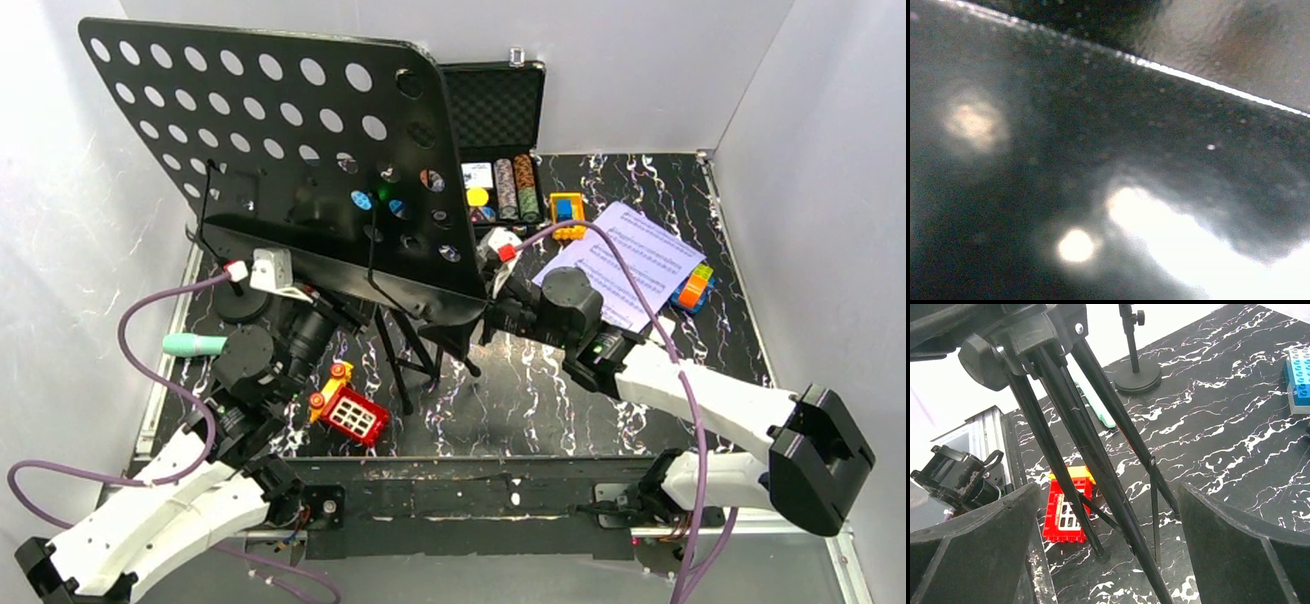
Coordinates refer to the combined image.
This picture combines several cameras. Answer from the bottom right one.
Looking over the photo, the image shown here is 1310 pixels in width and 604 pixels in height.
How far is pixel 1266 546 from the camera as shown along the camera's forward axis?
0.214 feet

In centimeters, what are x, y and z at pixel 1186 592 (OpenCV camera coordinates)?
(9.7, 17.5, 31.2)

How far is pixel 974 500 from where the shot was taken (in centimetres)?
41.1

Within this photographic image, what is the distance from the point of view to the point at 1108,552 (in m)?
0.368

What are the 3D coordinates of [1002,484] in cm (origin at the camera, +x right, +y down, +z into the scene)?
(-22.0, 5.7, 49.9)

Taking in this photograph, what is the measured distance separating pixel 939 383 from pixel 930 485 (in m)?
0.346

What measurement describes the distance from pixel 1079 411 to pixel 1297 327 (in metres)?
0.652

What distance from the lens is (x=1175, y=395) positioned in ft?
1.711

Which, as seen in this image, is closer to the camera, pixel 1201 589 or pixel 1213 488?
pixel 1201 589

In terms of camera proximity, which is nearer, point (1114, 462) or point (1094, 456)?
point (1094, 456)

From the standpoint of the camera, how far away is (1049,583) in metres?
0.367

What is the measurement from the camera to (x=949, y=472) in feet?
1.199

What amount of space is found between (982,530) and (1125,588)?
30.1 cm

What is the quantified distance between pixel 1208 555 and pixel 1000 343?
0.448 feet

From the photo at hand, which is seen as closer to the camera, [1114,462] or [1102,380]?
[1102,380]

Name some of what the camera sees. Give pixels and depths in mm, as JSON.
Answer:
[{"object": "tripod legs", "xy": [1108, 479], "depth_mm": 163}]

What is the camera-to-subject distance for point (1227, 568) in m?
0.086

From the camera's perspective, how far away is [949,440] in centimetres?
65.0
